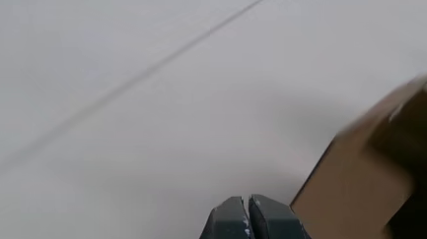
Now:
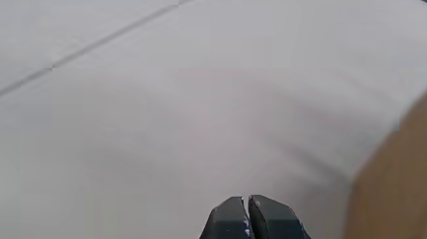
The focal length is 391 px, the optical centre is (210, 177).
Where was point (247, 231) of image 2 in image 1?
on the gripper
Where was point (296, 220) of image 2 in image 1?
on the gripper
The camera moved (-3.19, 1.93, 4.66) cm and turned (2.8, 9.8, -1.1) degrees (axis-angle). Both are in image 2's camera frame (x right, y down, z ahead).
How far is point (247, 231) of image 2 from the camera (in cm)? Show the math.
Same point in image 1: it moves with the camera, so can't triangulate
Depth ≈ 7.4 cm
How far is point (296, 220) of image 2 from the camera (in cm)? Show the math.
Same point in image 1: it moves with the camera, so can't triangulate
Depth ≈ 7.5 cm
